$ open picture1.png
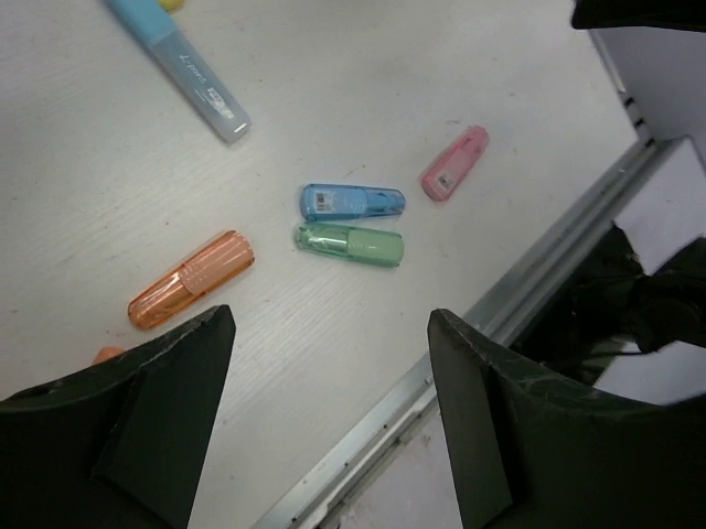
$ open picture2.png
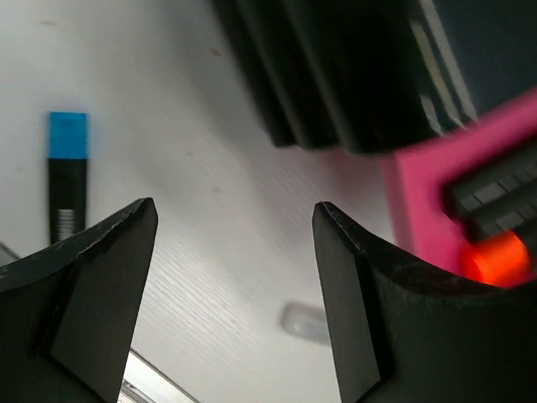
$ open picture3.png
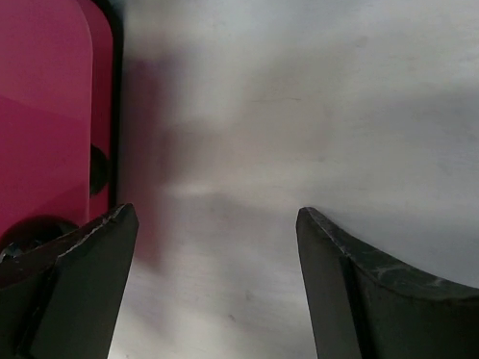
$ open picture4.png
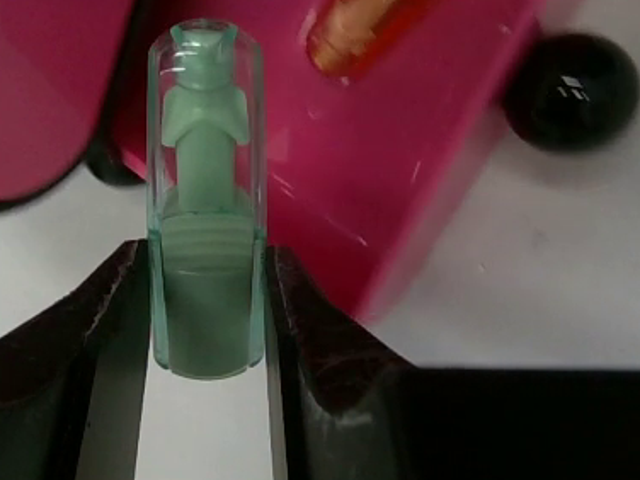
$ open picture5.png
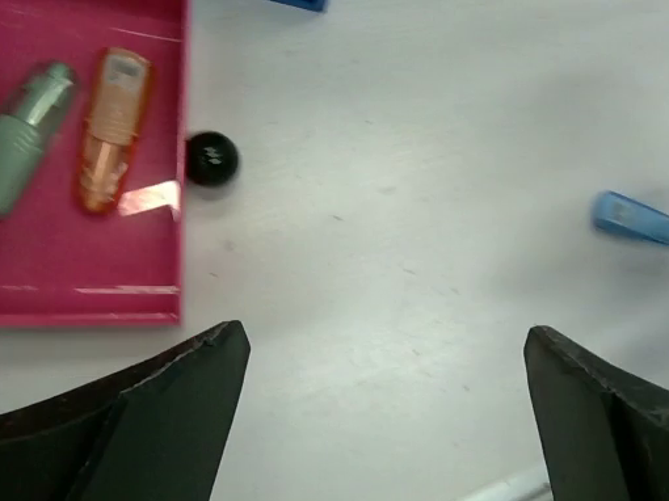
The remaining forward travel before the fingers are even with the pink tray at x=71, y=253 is 10cm.
